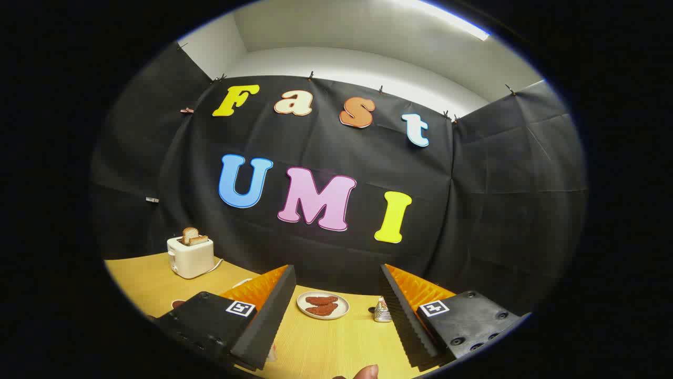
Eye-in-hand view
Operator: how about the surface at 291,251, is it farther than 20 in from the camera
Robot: Yes
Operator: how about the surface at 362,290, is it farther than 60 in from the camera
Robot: No
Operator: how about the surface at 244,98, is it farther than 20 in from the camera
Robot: Yes
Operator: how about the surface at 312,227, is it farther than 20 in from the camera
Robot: Yes
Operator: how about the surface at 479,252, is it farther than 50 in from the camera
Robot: No
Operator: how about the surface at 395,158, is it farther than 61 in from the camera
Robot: No
